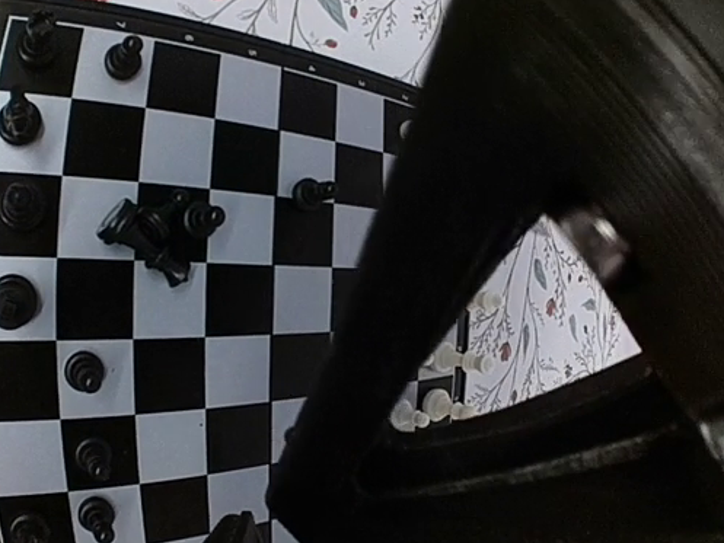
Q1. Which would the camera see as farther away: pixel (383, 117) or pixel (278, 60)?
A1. pixel (383, 117)

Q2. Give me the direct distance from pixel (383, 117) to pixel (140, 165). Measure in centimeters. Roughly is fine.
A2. 14

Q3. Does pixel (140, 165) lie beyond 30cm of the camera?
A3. No.

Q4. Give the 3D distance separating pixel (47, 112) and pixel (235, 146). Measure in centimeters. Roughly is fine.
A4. 8

